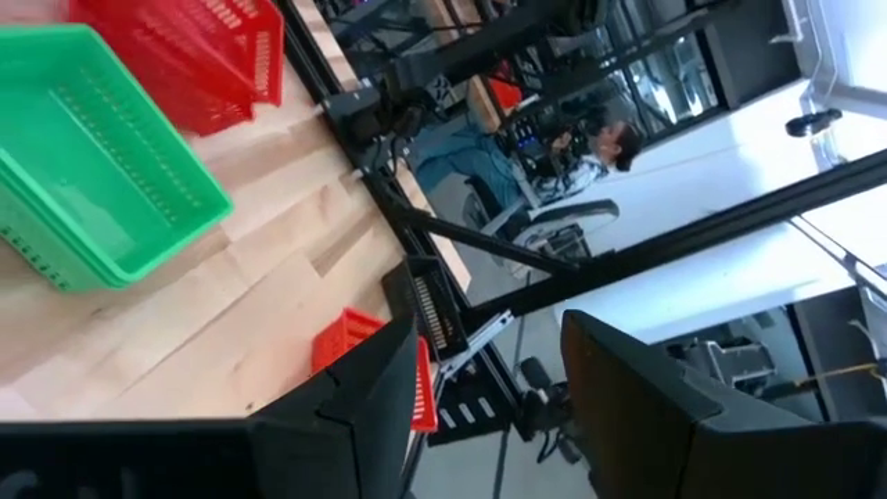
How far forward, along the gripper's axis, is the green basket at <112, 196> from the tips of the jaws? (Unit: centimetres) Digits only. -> 23.4
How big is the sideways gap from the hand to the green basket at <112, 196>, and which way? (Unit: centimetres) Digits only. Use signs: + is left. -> 26.5
